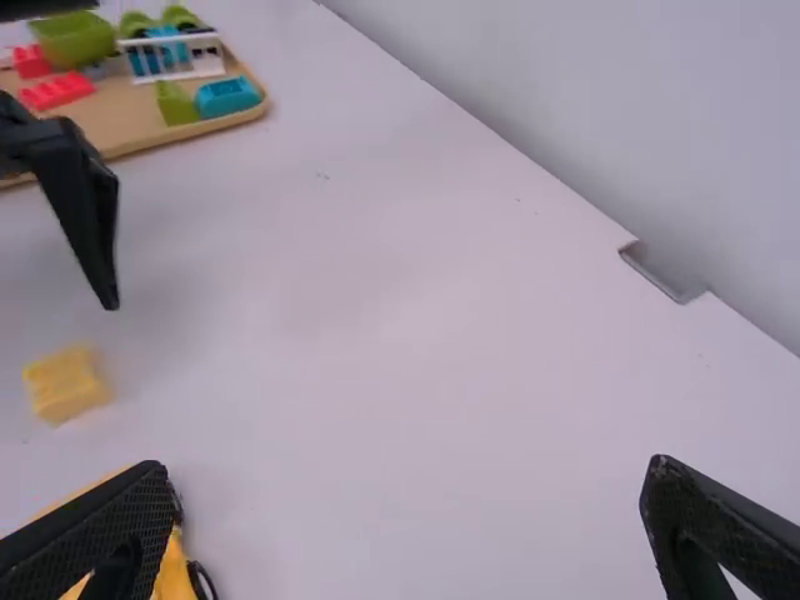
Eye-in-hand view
For the fingertips to be even with the yellow block @ (65, 384), the arm must advance 0.156 m.
For alignment with the yellow block @ (65, 384), the direction of travel is left.
